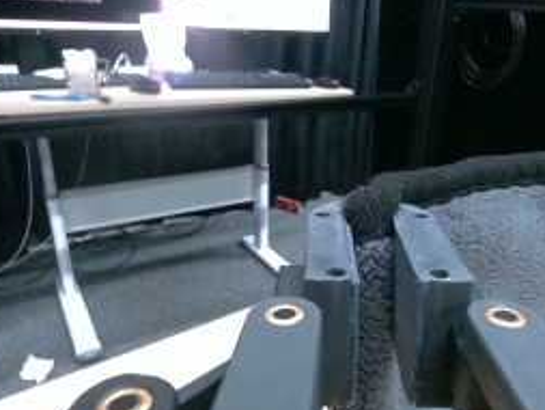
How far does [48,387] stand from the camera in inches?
18.40

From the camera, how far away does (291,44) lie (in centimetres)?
222.7

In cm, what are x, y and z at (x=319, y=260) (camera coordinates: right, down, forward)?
(0.9, 1.0, 8.4)

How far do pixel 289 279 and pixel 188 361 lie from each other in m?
0.442

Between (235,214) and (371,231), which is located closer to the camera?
(371,231)

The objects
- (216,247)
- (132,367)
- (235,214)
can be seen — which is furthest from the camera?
(235,214)

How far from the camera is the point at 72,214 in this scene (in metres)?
1.613

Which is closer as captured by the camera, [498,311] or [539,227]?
[498,311]

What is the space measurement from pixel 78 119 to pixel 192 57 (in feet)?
2.868

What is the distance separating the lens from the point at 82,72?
117.9 cm

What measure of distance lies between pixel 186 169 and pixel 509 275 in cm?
207.3

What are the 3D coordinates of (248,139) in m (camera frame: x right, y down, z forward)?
(-0.106, -0.310, 2.250)

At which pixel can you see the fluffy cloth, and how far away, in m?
(530, 249), 0.141 m

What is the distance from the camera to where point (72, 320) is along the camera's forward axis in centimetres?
151.5

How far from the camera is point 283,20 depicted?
1.618 meters

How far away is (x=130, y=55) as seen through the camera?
5.199ft

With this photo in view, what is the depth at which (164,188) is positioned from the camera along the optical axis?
174.4cm

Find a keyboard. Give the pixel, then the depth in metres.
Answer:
(231, 78), 1.488 metres
